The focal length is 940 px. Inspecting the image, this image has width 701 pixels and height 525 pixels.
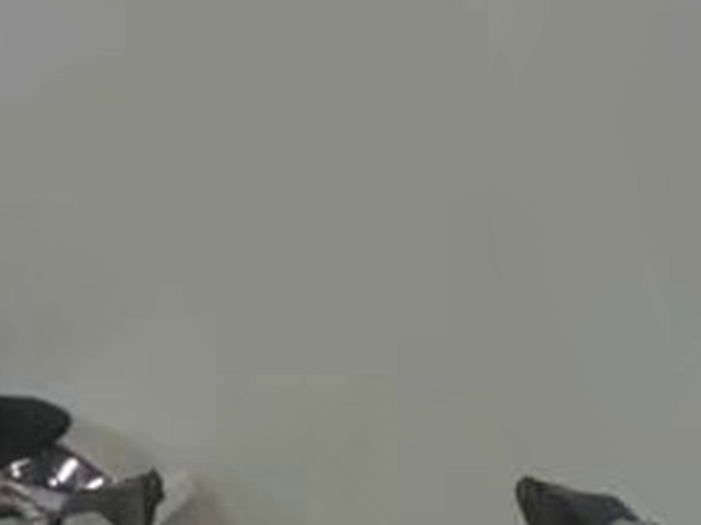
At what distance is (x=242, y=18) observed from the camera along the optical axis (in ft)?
2.38

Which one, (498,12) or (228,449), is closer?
(498,12)

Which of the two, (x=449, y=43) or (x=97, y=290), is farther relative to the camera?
(x=97, y=290)

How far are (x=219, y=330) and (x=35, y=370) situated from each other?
18.6cm

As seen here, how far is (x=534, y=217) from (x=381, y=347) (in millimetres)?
153

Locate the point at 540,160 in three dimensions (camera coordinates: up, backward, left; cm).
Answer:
(7.3, -67.4, -13.5)

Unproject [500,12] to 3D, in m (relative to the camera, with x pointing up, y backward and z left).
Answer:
(0.178, -0.672, -0.106)

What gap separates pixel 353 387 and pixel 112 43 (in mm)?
342

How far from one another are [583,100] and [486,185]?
8.9 cm

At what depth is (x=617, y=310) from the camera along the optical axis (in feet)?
2.20

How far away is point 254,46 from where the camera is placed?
2.386ft

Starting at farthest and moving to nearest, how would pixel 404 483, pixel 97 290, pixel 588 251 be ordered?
1. pixel 97 290
2. pixel 404 483
3. pixel 588 251

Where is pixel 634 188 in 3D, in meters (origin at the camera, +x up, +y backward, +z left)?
(0.051, -0.658, -0.196)

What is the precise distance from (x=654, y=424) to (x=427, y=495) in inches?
6.99

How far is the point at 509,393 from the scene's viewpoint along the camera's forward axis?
698 mm

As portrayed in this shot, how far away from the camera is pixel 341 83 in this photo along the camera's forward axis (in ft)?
2.33

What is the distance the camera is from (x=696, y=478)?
66.7 centimetres

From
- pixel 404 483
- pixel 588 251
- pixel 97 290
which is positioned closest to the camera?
pixel 588 251

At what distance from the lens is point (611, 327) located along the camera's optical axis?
0.67 m

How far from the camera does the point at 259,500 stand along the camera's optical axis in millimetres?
765

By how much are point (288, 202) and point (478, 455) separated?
0.24 m

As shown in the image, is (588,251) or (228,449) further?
(228,449)

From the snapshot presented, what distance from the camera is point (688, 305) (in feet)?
2.15
